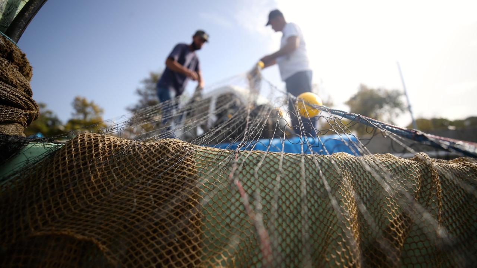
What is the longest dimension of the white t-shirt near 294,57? 0.64 m.
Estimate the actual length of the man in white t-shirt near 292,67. 1.53 m.
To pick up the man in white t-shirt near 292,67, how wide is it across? 0.54 m.
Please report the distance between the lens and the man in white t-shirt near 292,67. 3.09 m.
